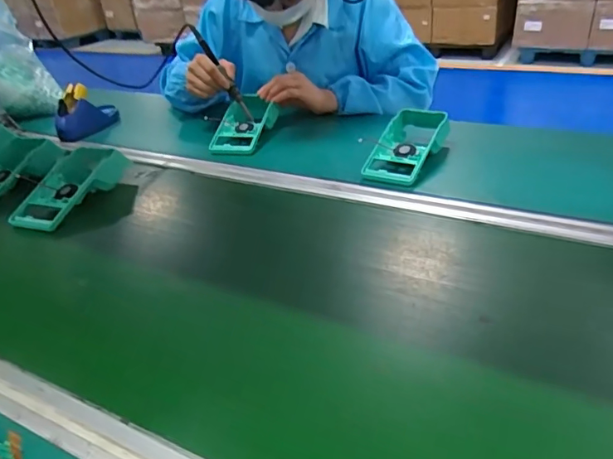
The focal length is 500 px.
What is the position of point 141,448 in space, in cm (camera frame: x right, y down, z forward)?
(-12.3, 16.4, 37.5)

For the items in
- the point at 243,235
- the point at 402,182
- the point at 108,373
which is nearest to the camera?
the point at 402,182

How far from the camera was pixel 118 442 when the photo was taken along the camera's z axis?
0.38 meters

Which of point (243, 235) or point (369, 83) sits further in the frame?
point (243, 235)

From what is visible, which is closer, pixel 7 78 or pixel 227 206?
pixel 7 78

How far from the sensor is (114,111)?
106.8 centimetres

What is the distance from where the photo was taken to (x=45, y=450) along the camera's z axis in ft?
1.22

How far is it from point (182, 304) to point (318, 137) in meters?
0.94

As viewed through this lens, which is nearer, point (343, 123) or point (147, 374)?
point (343, 123)

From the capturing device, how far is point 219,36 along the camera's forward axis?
1053 millimetres

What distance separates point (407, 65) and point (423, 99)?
0.264ft

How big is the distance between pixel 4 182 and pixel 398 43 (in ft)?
2.48

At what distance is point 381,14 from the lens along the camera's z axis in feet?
3.24

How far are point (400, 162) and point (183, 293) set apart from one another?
1.13 meters

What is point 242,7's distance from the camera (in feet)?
3.35

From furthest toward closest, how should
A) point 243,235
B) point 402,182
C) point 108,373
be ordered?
point 243,235
point 108,373
point 402,182

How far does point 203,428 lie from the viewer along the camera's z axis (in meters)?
1.69

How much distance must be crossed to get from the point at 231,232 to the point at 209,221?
0.12 m

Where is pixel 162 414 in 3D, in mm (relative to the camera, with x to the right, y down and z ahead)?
(-469, 605, 1636)

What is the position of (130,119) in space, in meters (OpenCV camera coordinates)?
(-0.395, -0.247, 1.124)

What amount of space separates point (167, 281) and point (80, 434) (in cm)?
127.5

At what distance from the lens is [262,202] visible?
69.92 inches

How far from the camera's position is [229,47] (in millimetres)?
1063
